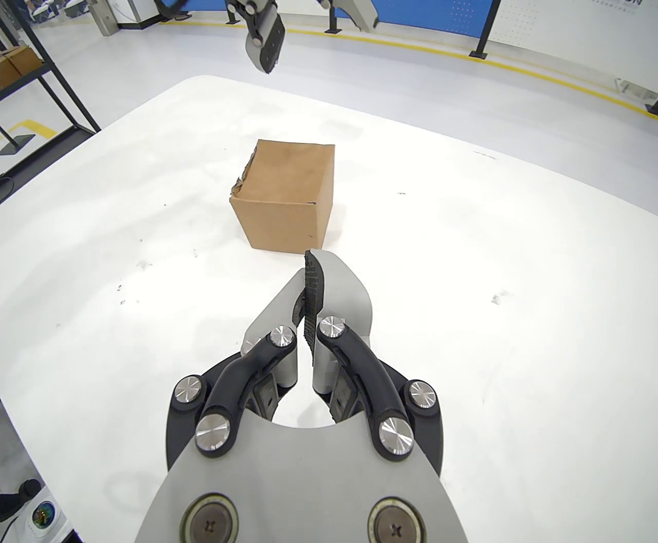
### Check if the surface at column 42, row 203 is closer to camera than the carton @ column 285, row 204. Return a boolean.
False

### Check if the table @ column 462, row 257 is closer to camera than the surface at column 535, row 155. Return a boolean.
True

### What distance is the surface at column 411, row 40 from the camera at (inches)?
86.3 in

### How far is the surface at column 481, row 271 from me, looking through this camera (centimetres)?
25.1 cm

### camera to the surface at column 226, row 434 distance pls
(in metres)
0.057 m

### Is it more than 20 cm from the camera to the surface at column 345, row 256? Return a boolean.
True

